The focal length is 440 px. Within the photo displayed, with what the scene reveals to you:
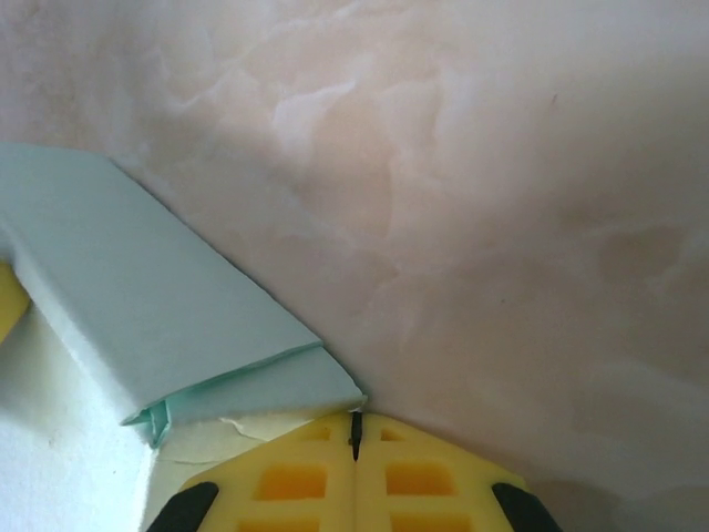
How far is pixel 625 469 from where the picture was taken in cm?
6.3

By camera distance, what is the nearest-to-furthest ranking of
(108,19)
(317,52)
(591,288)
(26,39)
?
1. (591,288)
2. (317,52)
3. (108,19)
4. (26,39)

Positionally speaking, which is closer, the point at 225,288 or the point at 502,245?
the point at 502,245

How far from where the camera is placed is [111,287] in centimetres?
8.0

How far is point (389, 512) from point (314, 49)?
78 mm

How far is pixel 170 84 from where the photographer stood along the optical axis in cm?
11.0

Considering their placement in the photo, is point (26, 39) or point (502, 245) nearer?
point (502, 245)

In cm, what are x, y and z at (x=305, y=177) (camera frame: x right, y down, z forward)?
(-1.0, -1.9, 8.9)

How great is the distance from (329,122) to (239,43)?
0.099ft

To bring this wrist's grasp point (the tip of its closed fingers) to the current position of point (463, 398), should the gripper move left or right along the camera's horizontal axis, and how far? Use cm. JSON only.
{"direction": "right", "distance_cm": 1.9}

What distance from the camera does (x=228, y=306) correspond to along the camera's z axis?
8.9 cm

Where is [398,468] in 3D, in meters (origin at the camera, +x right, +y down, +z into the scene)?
(0.007, 0.032, 0.070)

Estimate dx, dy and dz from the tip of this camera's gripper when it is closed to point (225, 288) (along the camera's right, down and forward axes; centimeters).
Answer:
(-2.9, -3.1, 0.1)

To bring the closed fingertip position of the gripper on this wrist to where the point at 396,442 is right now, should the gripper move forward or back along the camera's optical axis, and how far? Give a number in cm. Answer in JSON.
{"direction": "back", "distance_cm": 1.8}

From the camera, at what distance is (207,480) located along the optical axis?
0.209 feet

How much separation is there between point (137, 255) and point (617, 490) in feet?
0.315

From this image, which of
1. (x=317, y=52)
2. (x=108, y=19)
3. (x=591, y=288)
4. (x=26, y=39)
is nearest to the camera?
(x=591, y=288)

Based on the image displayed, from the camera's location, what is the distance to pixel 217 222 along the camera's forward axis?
11.0cm

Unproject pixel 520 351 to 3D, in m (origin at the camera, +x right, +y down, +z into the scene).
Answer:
(0.026, 0.013, 0.069)

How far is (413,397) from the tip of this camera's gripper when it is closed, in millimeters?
18

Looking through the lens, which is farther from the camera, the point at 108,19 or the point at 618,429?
the point at 108,19

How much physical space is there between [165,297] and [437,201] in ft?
0.176

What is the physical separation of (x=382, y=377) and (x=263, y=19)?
0.249 feet

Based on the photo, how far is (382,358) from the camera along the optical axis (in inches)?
3.39

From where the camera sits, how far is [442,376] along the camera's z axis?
7.8cm

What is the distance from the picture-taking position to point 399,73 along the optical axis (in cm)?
7.2
